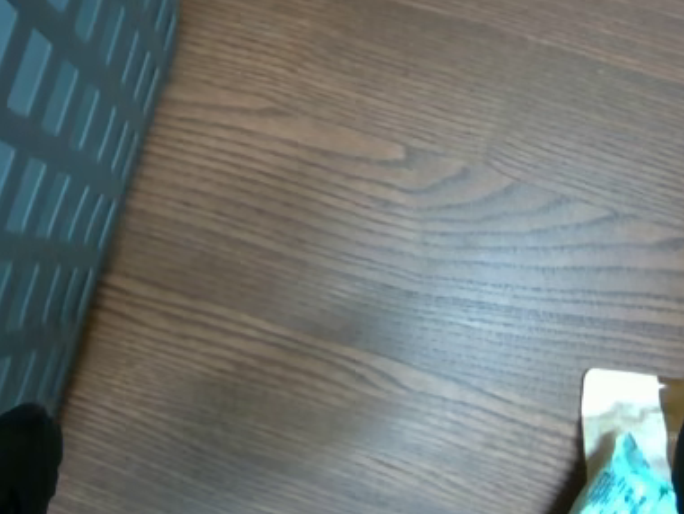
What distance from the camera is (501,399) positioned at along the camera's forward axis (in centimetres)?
33.8

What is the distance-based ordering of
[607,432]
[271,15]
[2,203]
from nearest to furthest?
[2,203] < [607,432] < [271,15]

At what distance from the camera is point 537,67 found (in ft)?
1.165

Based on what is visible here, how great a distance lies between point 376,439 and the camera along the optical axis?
33.6cm

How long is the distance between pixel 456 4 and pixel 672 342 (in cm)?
24.4

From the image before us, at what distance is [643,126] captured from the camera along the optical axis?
35.2 cm

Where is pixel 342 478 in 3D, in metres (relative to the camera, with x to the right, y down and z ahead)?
(0.000, 0.125, 0.334)

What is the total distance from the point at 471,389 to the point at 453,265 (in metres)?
0.072

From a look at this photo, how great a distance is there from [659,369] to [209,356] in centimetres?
26.4

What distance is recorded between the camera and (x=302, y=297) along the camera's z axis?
34.2cm

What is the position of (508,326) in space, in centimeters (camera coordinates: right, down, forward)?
(9.8, 4.0, 34.1)

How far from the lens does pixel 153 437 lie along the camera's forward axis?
13.21 inches

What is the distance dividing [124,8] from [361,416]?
24.2cm

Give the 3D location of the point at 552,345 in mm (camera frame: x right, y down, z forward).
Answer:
(123, 52, 341)

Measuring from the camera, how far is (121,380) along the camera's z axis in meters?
0.338

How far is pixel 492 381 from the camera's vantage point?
33.9 cm

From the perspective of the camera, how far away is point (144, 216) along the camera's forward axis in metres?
0.345

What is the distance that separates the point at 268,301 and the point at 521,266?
15.1 cm

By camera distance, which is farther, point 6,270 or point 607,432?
point 607,432

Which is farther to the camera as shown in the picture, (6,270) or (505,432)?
(505,432)

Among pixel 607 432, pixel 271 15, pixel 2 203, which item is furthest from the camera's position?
pixel 271 15

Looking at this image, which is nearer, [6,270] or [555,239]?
[6,270]

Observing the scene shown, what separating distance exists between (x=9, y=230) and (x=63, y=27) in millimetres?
77
